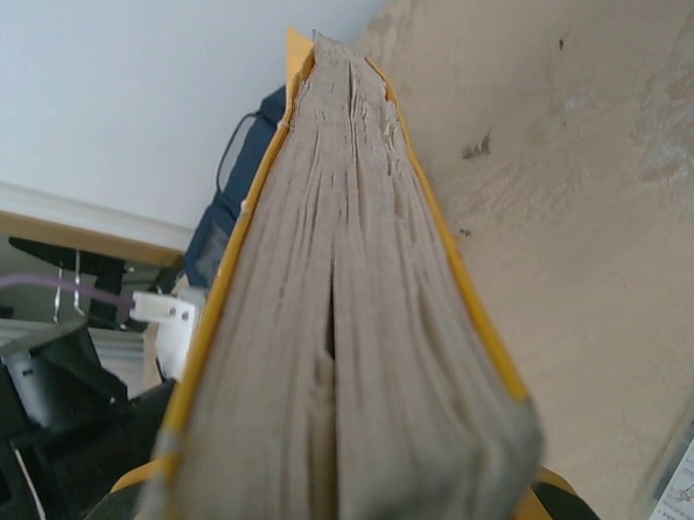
How far is the spot at x=514, y=304 from where the picture was taken?
Answer:
34.2 cm
please estimate depth for the spot at x=602, y=297
Answer:
29.6 cm
What's the distance from my viewpoint to the spot at x=104, y=146?
Answer:
68.6 cm
Less than 10 cm from the camera: is that where the spot at x=28, y=512 is?
Answer:
No
Say how far the spot at x=28, y=512 is from the spot at x=602, y=297.
Answer:
36.4 cm
Checking: how far is the spot at x=492, y=201 from my camera right now?
Answer:
37.4 cm
Estimate the distance that separates the spot at x=9, y=393 and the spot at x=26, y=384.
Answer:
0.9 cm
